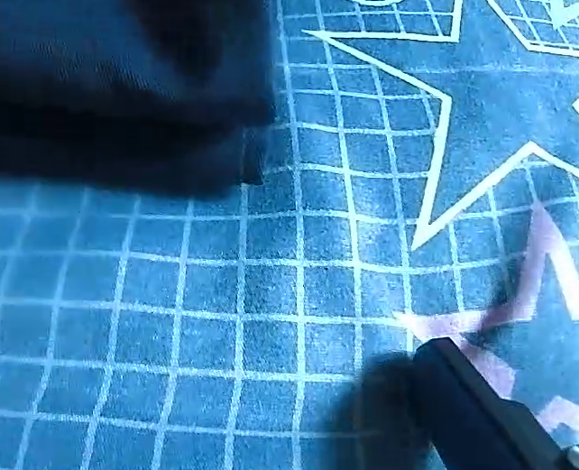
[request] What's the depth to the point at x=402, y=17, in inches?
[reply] 6.9 in from the camera.
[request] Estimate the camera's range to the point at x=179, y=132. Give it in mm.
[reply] Approximately 132 mm.
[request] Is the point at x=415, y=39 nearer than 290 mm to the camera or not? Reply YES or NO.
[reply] YES
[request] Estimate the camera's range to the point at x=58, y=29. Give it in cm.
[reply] I'd estimate 12.5 cm.
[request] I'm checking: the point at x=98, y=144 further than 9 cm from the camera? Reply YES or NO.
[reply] YES
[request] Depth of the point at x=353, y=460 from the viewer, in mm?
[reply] The depth is 100 mm.
